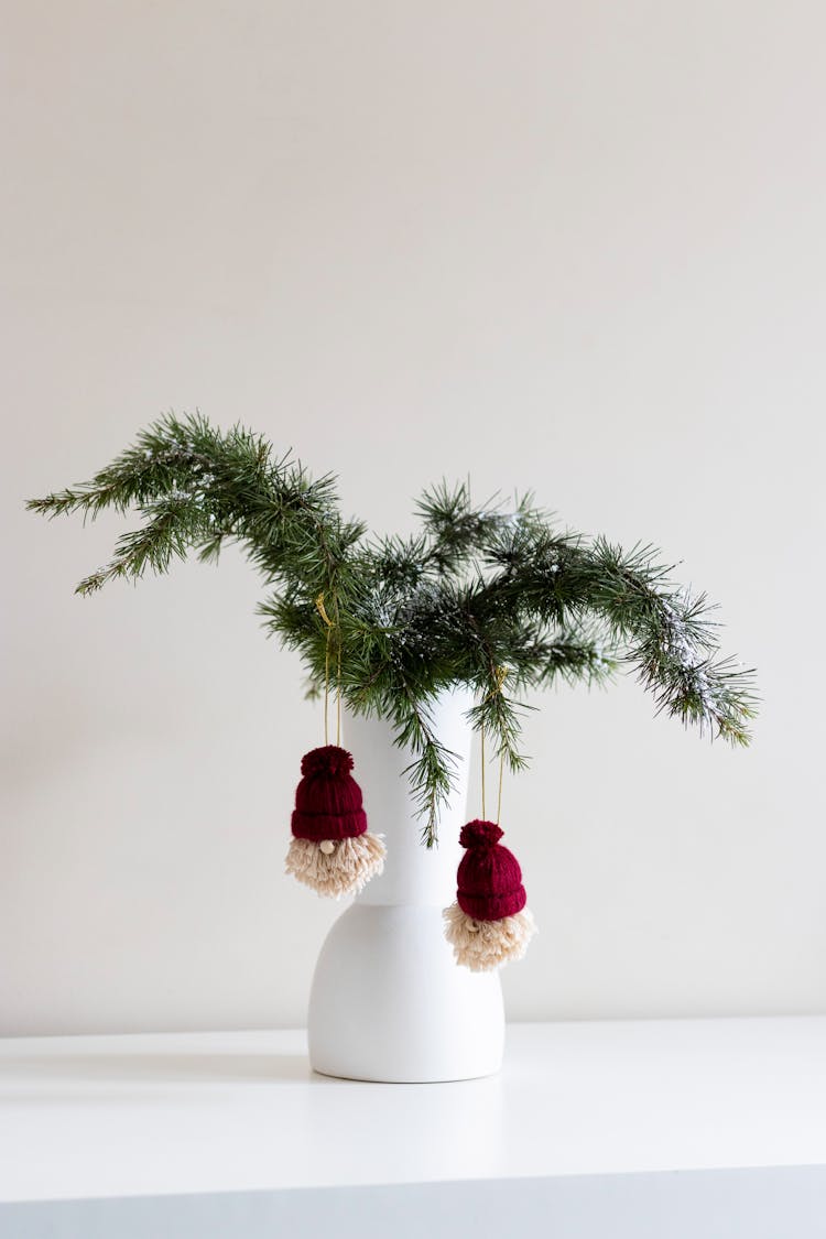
From the image, the width of the white ceramic vase at (401, 935) is estimated at 0.115 m.
The width of the burgundy knit hat at (488, 875) is 0.038 m.
The actual length of the cream tassel fringe at (336, 863) is close to 0.059 m.
From one end to the other, the white ceramic vase at (401, 935) is roughly 0.255 m.
Of the burgundy knit hat at (488, 875) and the gold hanging thread at (501, 757), the object with the longer maximum extent is the gold hanging thread.
